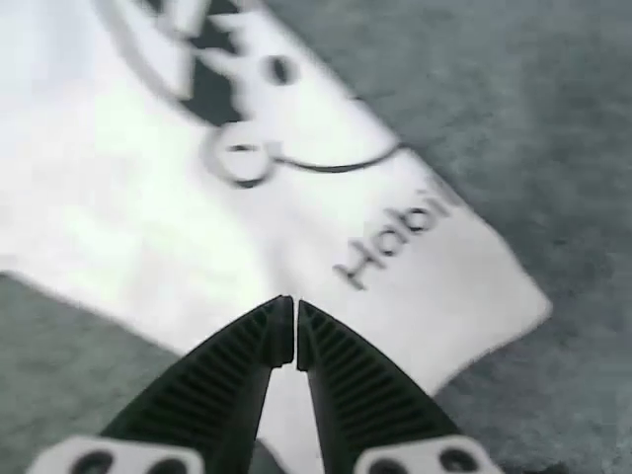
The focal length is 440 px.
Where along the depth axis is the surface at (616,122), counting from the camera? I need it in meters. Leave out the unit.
0.19

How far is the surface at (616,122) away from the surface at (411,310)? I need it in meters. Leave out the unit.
0.12

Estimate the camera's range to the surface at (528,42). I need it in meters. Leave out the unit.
0.18

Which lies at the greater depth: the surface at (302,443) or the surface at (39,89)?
surface at (302,443)

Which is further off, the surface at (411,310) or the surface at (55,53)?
surface at (411,310)

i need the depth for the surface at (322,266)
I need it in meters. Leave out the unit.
0.20

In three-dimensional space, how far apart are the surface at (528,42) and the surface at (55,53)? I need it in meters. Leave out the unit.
0.18

